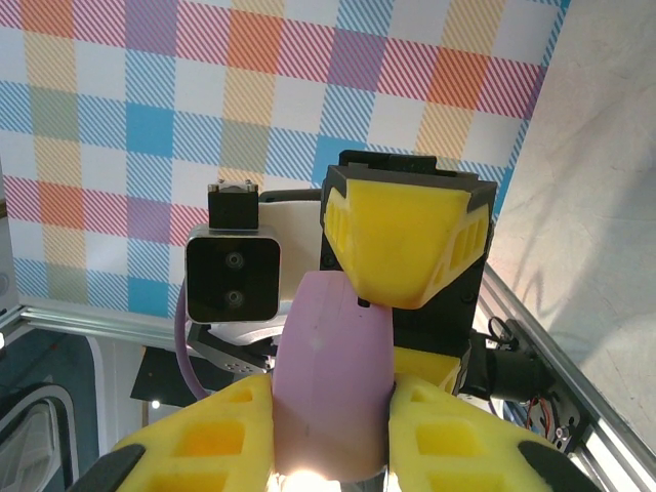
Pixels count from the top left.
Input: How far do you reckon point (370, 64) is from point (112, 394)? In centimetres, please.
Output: 367.1
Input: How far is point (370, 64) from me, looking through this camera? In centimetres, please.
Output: 67.7
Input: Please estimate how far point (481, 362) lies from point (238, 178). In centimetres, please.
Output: 51.7
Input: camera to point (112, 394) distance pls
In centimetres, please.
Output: 341.4
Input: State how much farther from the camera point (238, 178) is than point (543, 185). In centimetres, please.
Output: 18.0
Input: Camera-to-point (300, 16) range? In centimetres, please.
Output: 65.6
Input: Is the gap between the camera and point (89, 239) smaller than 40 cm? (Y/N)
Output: N
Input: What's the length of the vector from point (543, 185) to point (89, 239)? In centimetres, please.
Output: 83.1
